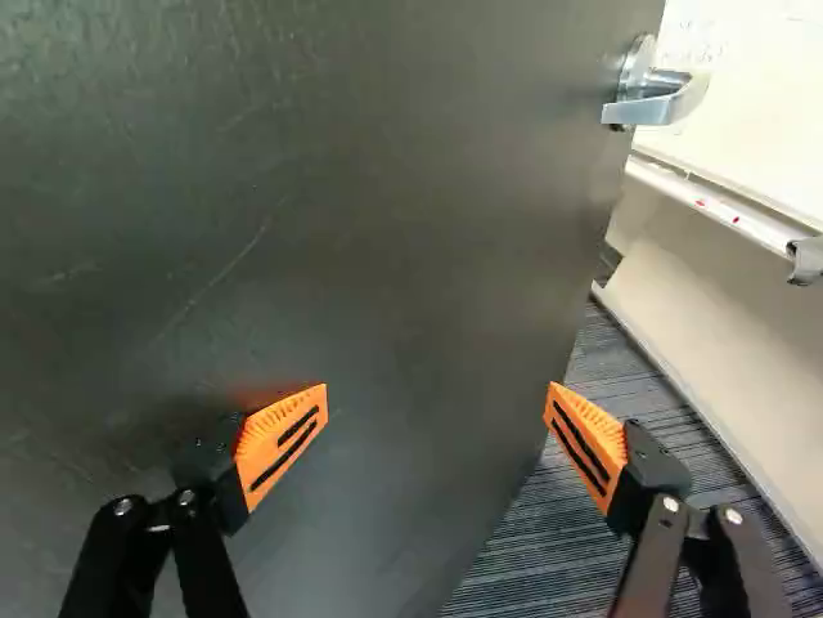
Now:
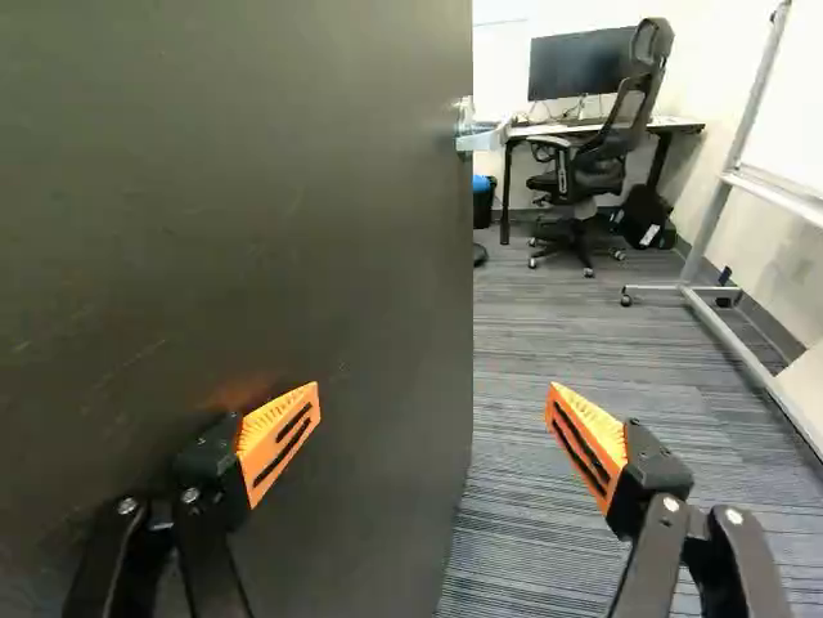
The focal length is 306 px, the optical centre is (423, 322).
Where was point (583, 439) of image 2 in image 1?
on the gripper
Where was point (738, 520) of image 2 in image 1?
on the gripper
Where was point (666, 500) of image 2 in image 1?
on the gripper
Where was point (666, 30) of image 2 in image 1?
out of view
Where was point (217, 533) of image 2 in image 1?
on the gripper
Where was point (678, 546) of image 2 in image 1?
on the gripper
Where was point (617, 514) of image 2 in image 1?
on the gripper
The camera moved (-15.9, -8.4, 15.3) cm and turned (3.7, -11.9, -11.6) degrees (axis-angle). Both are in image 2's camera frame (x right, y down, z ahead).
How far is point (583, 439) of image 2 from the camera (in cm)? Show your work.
Match in image 1: it moves with the camera, so can't triangulate
Depth by eye: about 14.0 cm
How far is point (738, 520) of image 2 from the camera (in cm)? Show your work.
Match in image 1: it moves with the camera, so can't triangulate
Depth by eye: about 9.4 cm
